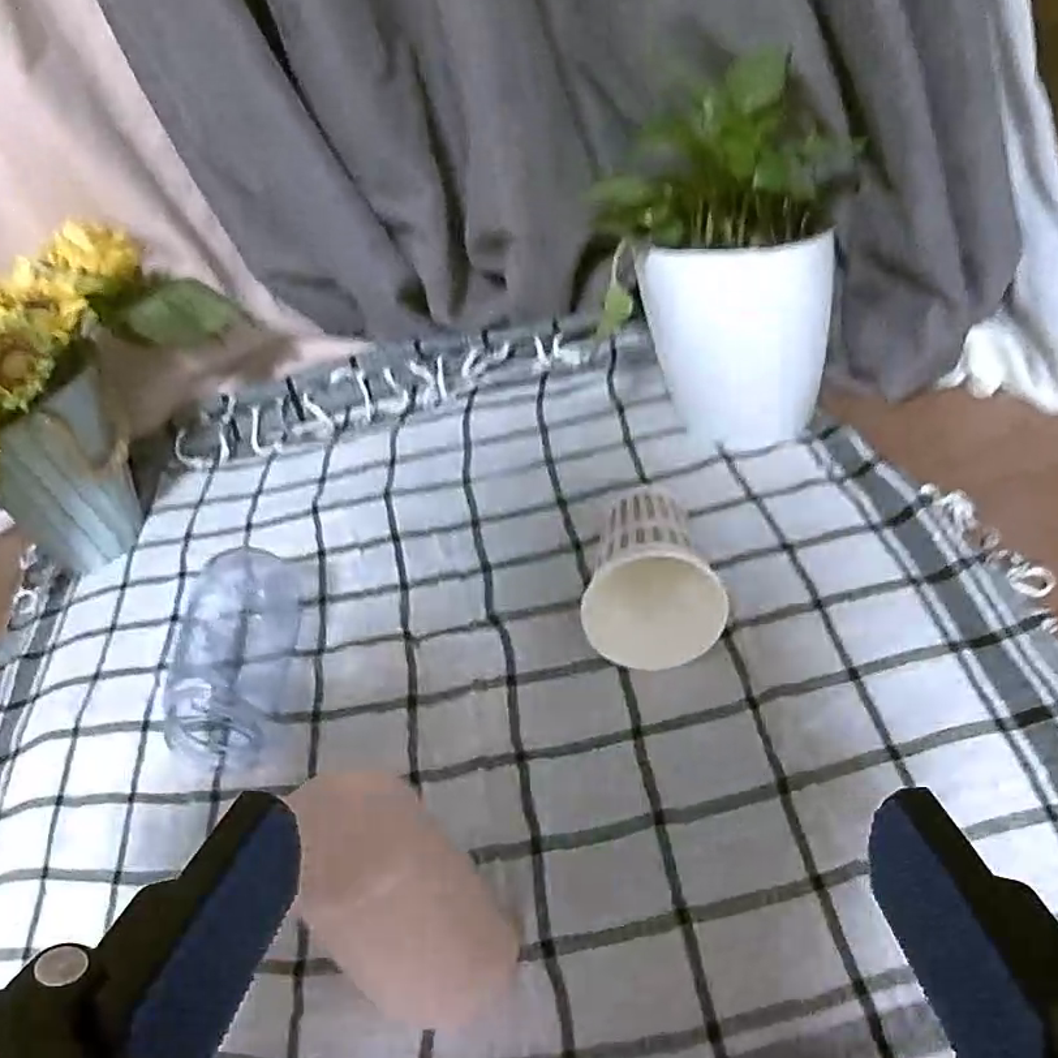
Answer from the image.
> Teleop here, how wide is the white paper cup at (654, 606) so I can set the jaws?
6.8 cm
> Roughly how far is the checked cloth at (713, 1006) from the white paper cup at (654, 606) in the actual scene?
19.9 cm
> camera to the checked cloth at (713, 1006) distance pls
28.4 cm
